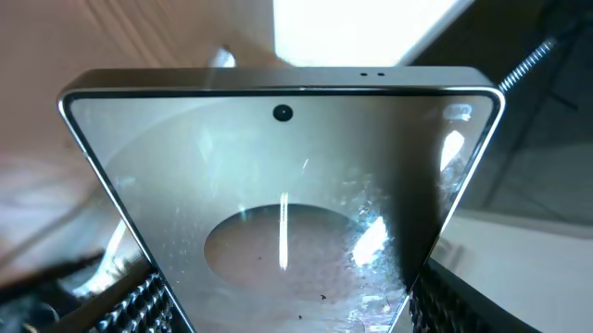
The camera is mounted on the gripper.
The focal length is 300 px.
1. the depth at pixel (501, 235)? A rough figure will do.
approximately 168 centimetres
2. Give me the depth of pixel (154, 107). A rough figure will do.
approximately 6 centimetres
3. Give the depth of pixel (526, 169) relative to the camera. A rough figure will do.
approximately 289 centimetres
